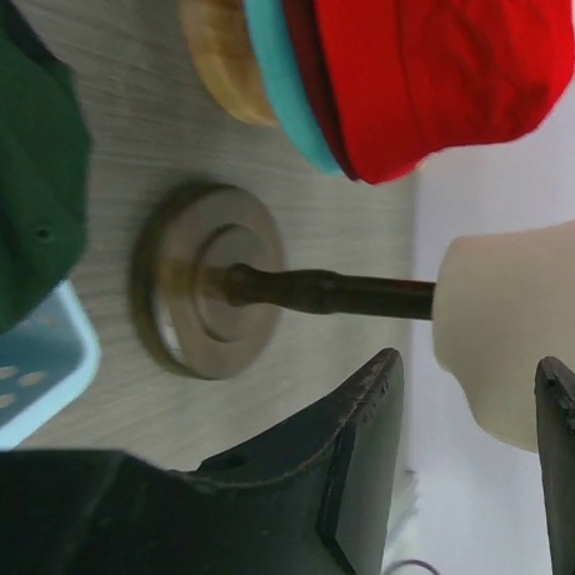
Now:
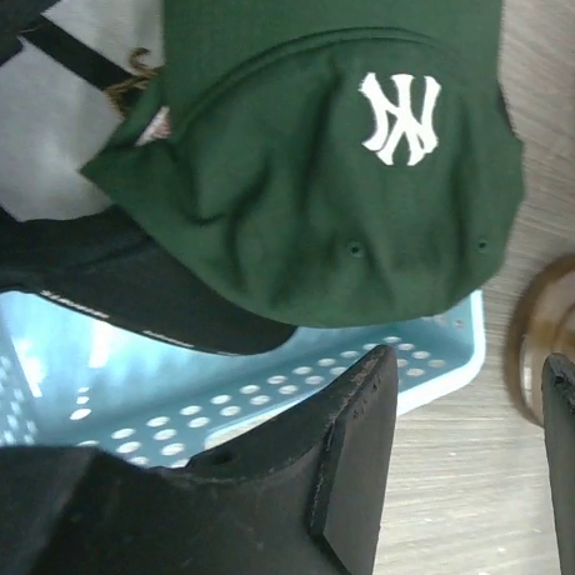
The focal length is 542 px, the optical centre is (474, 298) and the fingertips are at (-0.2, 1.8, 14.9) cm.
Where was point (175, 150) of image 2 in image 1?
out of view
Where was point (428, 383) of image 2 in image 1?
[32, 407]
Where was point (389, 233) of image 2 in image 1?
out of view
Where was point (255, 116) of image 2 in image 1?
out of view
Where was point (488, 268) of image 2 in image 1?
[65, 258]
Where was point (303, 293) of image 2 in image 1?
out of view
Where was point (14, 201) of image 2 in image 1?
out of view
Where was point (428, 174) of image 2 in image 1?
out of view
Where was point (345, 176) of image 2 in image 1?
out of view
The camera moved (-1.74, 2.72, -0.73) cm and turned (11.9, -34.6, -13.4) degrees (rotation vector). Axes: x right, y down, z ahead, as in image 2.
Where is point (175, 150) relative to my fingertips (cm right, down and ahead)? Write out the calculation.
In image 1: out of view, so can't triangulate
Estimated depth: about 22.6 cm
Right of the camera = (x - centre x) * depth / focal length = (175 - 474) * 22.6 / 542 = -12.5 cm
Down from the camera = (y - centre y) * depth / focal length = (150 - 298) * 22.6 / 542 = -6.2 cm
From the fingertips = (right, down, depth) - fingertips = (-12.5, -6.2, 22.6) - (-0.2, 1.8, 14.9) = (-12.3, -8.0, 7.7) cm
If I closed now, would that point be between the fingertips? no
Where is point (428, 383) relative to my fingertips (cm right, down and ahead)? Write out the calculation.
In image 1: (32, 407)
Lens distortion: small
Corrected for the turn = (32, 407) rotated by (-11.9, 34.6, 13.4) degrees = (400, 438)
Shift in y = 438 - 383 = 55 px
Pixels from centre = 438 - 298 = 140 px
Depth = (focal length * move down - pixels from centre * move ahead) / shift = (542 * 2.72 - 140 * (-0.73)) / 55 = (1474.24 - (-102.2)) / 55 = 1576.44 / 55 = 28.7 cm
Right of the camera = (x - centre x) * depth / focal length = (428 - 474) * 28.7 / 542 = -2.4 cm
Down from the camera = (y - centre y) * depth / focal length = (383 - 298) * 28.7 / 542 = 4.5 cm
From the fingertips = (right, down, depth) - fingertips = (-2.4, 4.5, 28.7) - (-0.2, 1.8, 14.9) = (-2.2, 2.7, 13.8) cm
If I closed now, would that point be between the fingertips? no
